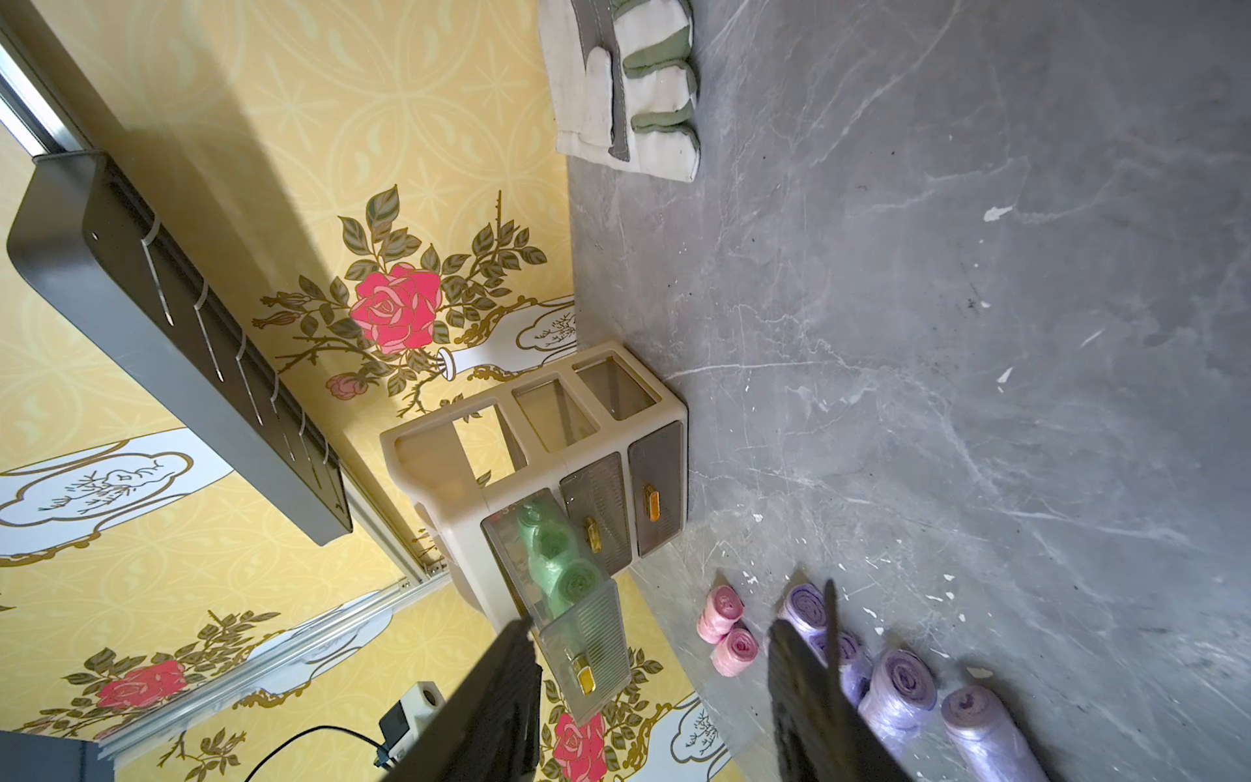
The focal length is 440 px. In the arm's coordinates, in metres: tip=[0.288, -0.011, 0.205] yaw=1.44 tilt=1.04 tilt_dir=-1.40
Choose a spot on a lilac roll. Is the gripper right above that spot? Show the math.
Lilac roll: at (896, 707)
Spot straight below the gripper: (1079, 344)
Gap right in the image: about 0.043 m, ignoring height (the point only appears left of the landing spot because of the viewpoint)
Gap up in the image: about -0.240 m
Image right, in the arm's axes = (cos(yaw), sin(yaw)) = (cos(1.44), sin(1.44)) = (0.130, 0.991)
Image up, in the arm's axes = (-sin(yaw), cos(yaw)) = (-0.991, 0.130)
Move = gap right * image right + gap up * image up = 0.043 * (0.130, 0.991) + (-0.240) * (-0.991, 0.130) = (0.243, 0.011) m
Goal = tip + move = (0.288, -0.011) + (0.243, 0.011) = (0.531, 0.000) m
Length of the move = sqrt(0.243^2 + 0.011^2) = 0.243 m
Lined up (within 0.02 m)? 0.243 >= 0.02, so no
